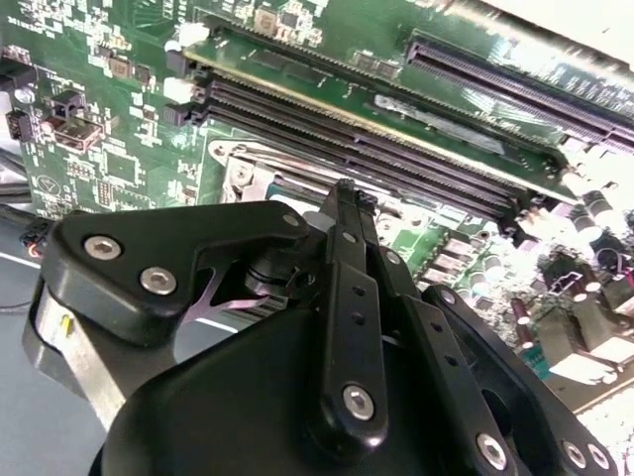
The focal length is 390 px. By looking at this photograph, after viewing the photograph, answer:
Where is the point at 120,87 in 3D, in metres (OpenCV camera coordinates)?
(-0.081, -0.061, 0.162)

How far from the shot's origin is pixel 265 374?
0.068 metres

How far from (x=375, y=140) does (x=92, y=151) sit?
133 millimetres

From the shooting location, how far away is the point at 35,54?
15.8 centimetres

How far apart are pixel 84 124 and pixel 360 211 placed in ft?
0.421

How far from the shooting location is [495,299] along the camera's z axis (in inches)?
8.13

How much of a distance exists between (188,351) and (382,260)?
157mm

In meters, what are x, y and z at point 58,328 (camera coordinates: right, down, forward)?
(-0.048, 0.017, 0.073)

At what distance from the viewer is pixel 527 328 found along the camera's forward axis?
0.699ft

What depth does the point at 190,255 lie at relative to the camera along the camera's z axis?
0.268ft

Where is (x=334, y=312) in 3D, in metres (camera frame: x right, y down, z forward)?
(0.004, 0.016, 0.080)

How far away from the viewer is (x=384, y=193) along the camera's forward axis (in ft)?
0.564

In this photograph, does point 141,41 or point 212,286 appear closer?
point 212,286

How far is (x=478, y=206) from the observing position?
165mm

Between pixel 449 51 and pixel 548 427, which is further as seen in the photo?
pixel 449 51

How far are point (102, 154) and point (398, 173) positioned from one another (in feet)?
0.452

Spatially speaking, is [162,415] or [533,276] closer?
[162,415]

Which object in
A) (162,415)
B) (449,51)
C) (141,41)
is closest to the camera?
(162,415)

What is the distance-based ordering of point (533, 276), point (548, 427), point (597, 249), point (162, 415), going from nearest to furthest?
point (162, 415) → point (548, 427) → point (597, 249) → point (533, 276)

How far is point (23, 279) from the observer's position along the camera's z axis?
0.230m

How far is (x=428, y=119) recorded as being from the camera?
13.3 centimetres

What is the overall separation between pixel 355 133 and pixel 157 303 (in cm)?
10.9

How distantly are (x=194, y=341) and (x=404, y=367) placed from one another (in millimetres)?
179
